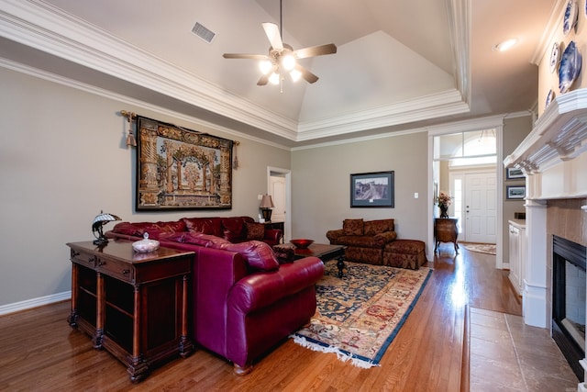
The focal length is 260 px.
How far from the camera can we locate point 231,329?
1.83 metres

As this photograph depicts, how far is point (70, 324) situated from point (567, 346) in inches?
171

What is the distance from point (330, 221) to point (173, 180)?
12.7 feet

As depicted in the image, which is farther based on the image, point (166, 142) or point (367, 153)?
point (367, 153)

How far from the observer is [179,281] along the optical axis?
6.55 ft

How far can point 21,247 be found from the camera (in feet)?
9.82

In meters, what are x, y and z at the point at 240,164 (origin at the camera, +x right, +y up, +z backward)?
(-1.18, 0.70, -5.78)

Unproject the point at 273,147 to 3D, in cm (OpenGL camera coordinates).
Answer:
(-51, 127, -672)

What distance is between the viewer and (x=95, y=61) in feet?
10.3

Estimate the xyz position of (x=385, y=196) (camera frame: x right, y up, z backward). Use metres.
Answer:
(2.09, -0.02, -5.84)

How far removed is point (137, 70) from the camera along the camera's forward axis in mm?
3494

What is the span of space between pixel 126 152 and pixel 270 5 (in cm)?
306

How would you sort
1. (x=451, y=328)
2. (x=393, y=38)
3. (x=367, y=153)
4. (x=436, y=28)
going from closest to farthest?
(x=451, y=328) → (x=436, y=28) → (x=393, y=38) → (x=367, y=153)

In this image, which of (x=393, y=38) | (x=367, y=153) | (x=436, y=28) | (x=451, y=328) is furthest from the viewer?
(x=367, y=153)

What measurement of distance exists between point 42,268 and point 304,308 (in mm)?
3250

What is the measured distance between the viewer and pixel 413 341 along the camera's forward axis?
7.45 feet

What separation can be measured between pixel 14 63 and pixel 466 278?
673 cm

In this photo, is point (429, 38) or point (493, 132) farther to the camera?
point (493, 132)

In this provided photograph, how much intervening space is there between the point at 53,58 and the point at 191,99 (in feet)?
5.45

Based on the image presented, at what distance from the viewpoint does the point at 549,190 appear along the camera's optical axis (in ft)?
6.93

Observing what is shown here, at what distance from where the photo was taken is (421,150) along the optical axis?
5.45 meters

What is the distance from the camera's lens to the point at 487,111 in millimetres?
4590

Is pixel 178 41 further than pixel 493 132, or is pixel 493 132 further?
pixel 493 132
